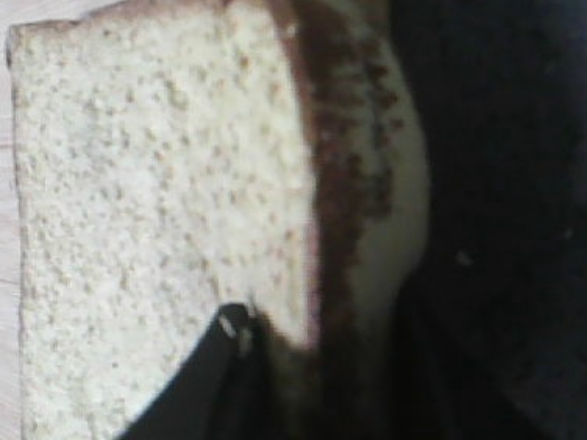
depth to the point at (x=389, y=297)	0.099 m.
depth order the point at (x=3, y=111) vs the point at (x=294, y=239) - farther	The point at (x=3, y=111).
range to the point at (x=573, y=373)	0.129 m.
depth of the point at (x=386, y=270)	0.098 m.
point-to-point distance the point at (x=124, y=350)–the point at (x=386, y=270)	0.079 m.
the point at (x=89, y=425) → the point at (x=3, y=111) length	0.130 m.
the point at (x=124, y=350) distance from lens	0.159 m.
